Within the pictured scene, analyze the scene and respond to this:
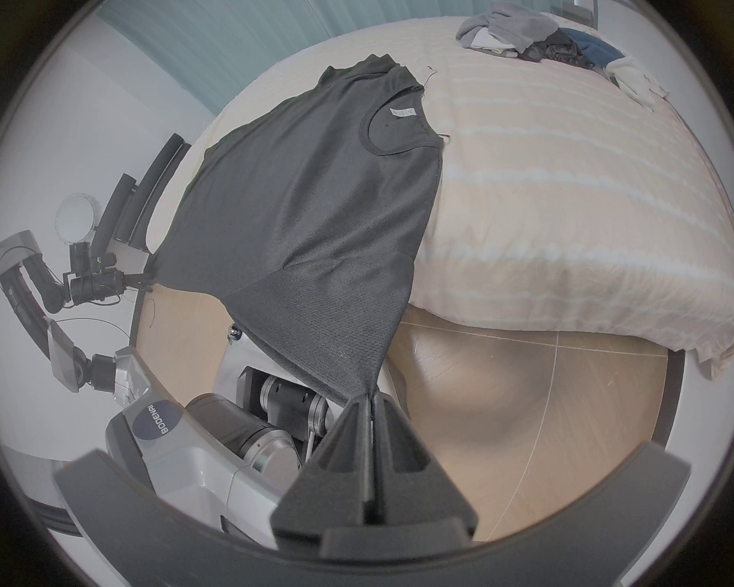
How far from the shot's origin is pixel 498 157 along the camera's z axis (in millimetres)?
147

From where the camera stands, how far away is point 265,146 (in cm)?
27.1

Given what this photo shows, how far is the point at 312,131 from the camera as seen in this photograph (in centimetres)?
22.5

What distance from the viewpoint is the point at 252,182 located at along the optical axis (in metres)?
0.258

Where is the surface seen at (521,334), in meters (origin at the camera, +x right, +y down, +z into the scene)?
(0.415, 0.110, 0.439)

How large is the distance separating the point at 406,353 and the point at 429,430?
0.222 metres

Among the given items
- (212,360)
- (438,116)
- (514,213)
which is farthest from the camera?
(212,360)

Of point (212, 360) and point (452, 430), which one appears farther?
point (212, 360)

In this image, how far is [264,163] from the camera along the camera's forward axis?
258 mm

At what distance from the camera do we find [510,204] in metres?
0.136

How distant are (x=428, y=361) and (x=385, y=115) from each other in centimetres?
53.0

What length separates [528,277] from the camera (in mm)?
161

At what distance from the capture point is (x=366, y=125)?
0.200 m

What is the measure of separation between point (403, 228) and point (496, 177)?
3.97 inches

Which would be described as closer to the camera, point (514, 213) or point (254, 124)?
point (514, 213)

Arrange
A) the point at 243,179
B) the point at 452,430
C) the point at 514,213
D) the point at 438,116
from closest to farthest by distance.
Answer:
the point at 514,213 → the point at 438,116 → the point at 243,179 → the point at 452,430

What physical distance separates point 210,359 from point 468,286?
1144 mm

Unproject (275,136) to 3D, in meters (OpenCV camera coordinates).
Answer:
(-0.157, -0.270, 0.266)

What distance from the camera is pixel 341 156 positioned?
19.9cm

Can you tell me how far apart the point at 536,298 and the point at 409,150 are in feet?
0.706

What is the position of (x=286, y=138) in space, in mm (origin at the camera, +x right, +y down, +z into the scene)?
(-126, -244, 250)

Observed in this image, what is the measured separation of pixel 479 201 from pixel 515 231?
0.131 ft

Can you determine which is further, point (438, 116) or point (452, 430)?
point (452, 430)
